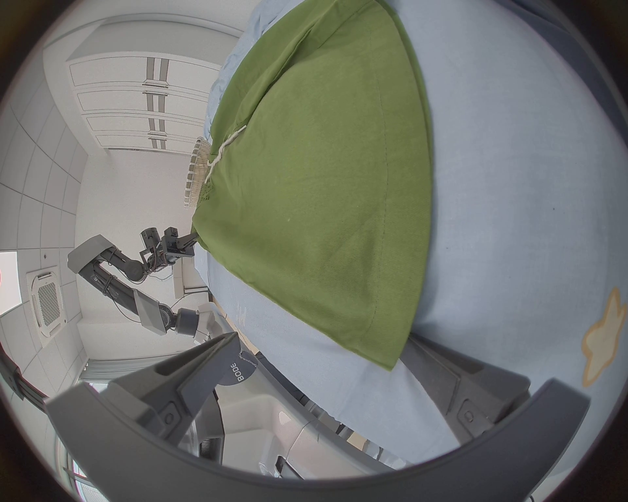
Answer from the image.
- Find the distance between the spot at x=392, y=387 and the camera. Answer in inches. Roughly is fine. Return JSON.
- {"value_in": 3}
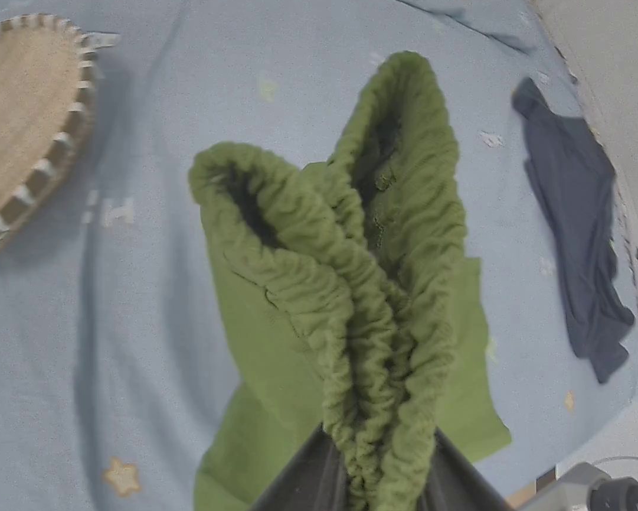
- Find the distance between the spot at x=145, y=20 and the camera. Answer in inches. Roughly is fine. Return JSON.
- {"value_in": 13}
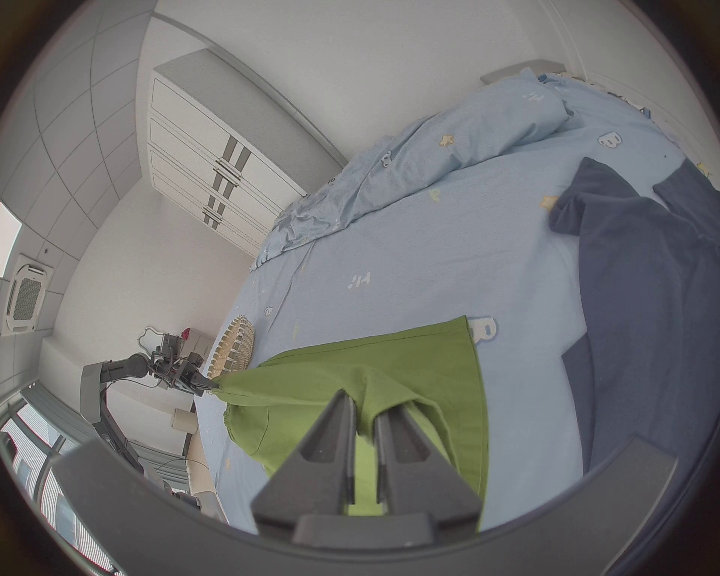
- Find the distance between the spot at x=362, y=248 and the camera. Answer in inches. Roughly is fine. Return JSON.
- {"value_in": 17}
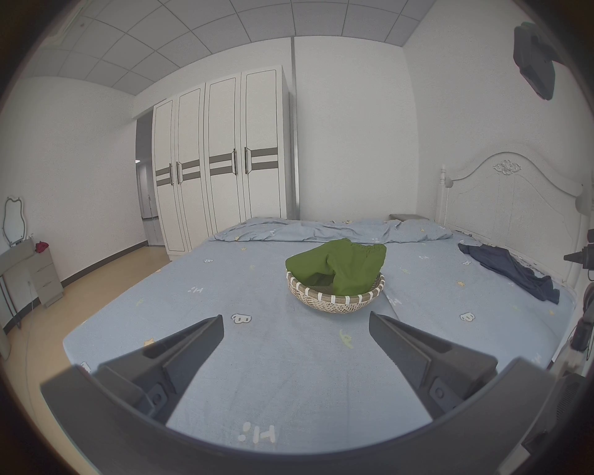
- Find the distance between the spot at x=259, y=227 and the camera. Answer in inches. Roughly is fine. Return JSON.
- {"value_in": 42}
